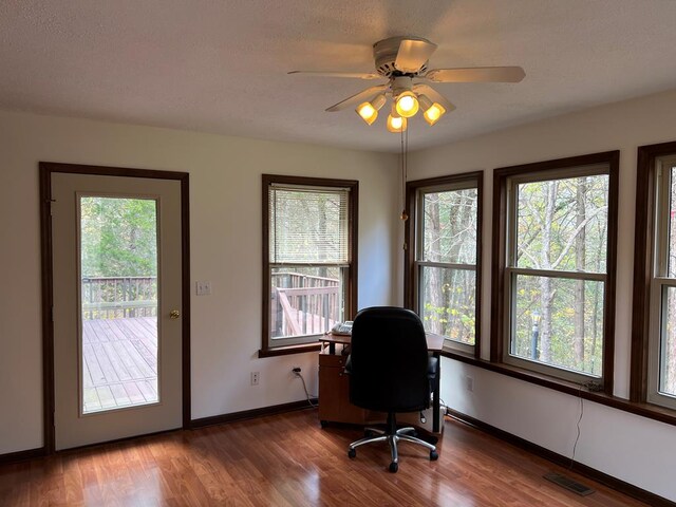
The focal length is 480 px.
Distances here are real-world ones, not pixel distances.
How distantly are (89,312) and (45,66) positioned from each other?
1.77 m

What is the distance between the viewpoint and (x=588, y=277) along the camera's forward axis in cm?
316

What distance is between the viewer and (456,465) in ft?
10.5

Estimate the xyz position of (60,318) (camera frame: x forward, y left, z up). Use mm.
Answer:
(3326, 1920, -450)

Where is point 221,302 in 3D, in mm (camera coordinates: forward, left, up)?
(3914, 951, -400)

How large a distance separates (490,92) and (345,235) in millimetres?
2118

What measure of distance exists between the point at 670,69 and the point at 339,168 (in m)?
2.64

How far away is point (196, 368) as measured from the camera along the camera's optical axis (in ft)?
12.5

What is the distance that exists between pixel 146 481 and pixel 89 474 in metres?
0.40

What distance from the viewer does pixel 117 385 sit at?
11.6 feet

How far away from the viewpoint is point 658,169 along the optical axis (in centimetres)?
278

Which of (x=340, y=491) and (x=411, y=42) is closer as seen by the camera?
(x=411, y=42)

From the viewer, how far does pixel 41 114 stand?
320 cm

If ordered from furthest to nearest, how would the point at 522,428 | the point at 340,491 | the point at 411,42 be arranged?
the point at 522,428
the point at 340,491
the point at 411,42

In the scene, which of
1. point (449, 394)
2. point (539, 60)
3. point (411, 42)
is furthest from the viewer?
point (449, 394)

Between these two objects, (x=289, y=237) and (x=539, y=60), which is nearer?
(x=539, y=60)

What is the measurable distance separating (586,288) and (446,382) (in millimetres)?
1527

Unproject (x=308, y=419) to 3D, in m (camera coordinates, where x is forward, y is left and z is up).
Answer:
(4.04, 0.24, -1.40)

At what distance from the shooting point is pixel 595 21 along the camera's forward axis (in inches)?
71.5

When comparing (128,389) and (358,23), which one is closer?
(358,23)

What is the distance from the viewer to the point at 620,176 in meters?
2.91

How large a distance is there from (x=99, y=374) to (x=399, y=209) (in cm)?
297

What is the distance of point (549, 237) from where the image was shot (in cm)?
343
